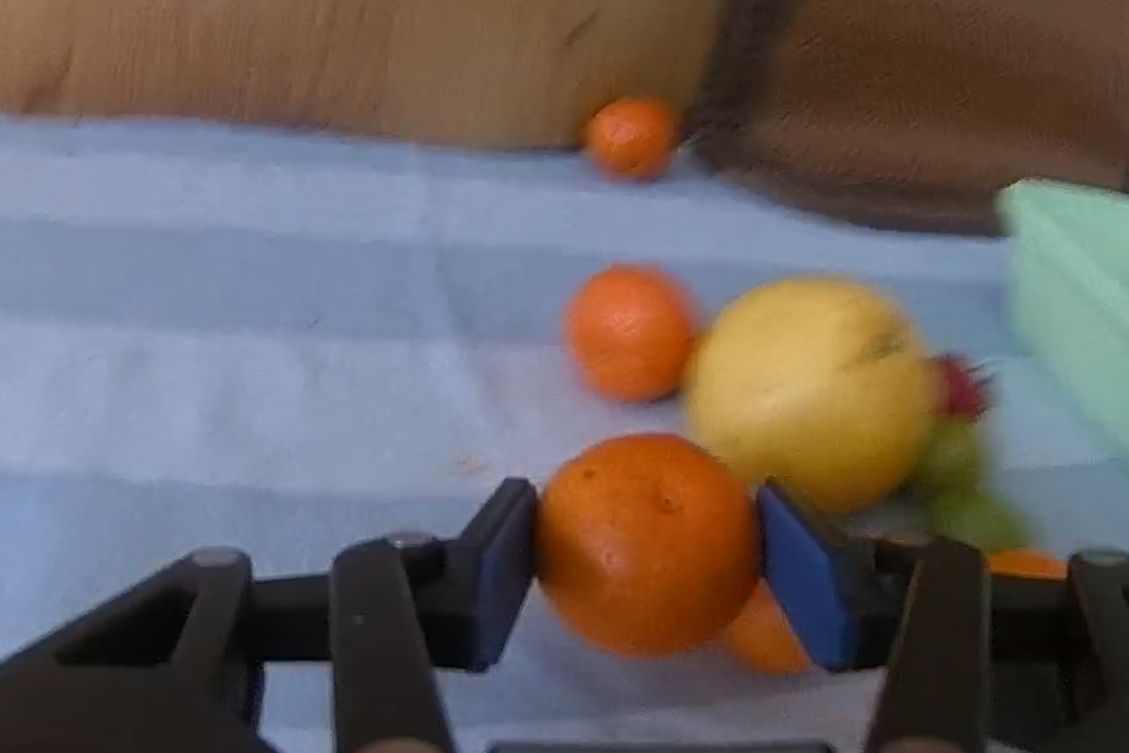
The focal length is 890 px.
The orange at 645,543 less wide than 2 centimetres?
1. Yes 2. No
Answer: 2
